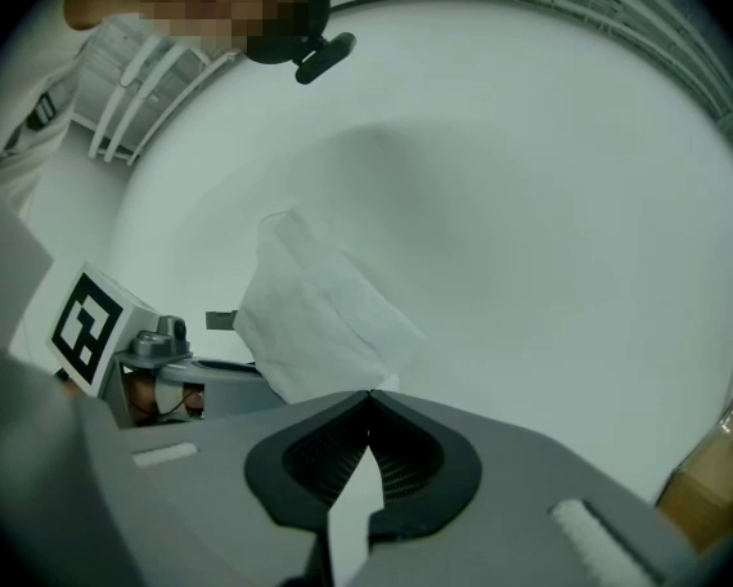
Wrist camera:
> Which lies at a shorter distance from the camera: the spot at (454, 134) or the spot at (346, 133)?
the spot at (454, 134)
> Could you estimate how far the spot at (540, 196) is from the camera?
~7.7 inches
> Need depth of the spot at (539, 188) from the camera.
~7.7 inches
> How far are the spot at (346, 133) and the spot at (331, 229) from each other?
~7.6 inches
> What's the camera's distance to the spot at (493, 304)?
~7.9 inches
